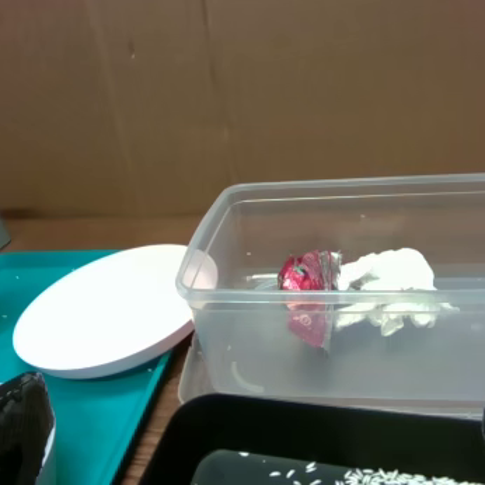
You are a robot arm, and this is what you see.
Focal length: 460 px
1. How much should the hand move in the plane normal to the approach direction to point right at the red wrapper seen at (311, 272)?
Right: 40 millimeters; down: 131 millimeters.
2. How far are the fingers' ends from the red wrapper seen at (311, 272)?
313 millimeters.
